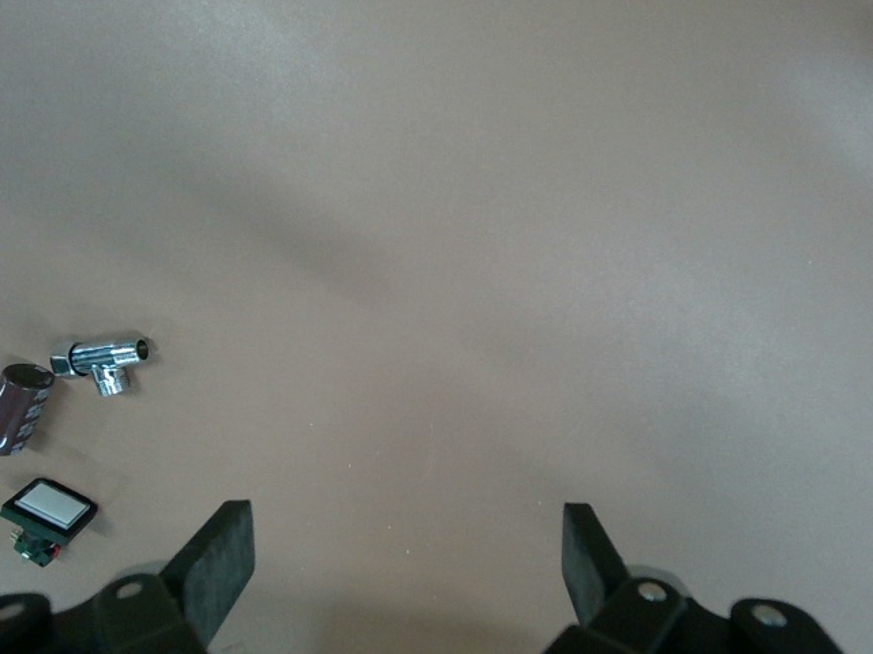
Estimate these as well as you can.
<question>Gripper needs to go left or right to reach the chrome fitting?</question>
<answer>left</answer>
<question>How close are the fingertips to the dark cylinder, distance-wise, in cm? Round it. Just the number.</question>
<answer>34</answer>
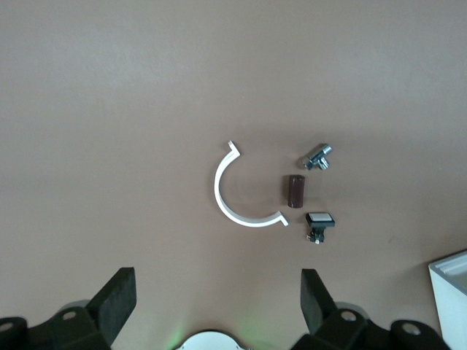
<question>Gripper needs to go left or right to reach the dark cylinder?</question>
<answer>right</answer>
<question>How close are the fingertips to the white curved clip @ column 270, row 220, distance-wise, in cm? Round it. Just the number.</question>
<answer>41</answer>
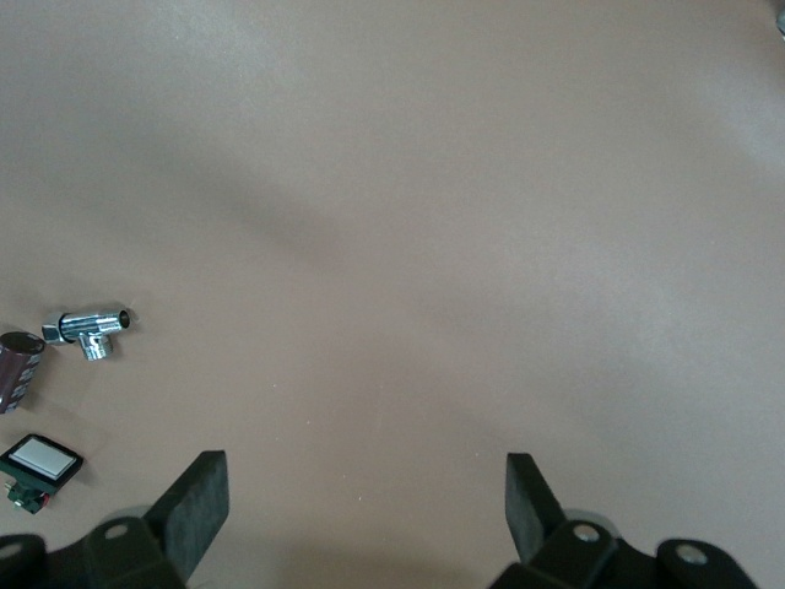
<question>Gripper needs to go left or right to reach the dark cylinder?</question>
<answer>left</answer>
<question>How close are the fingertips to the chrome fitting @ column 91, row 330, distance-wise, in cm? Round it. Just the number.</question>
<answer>30</answer>
